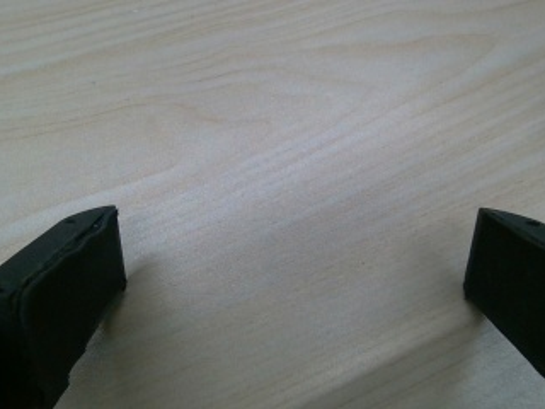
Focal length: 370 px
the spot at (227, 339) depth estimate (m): 0.093
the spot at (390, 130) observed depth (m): 0.122
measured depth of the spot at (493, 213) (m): 0.080
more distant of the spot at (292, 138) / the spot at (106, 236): spot at (292, 138)
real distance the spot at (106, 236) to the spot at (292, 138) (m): 0.065
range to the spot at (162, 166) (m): 0.114
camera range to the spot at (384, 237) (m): 0.106
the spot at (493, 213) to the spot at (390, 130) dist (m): 0.051
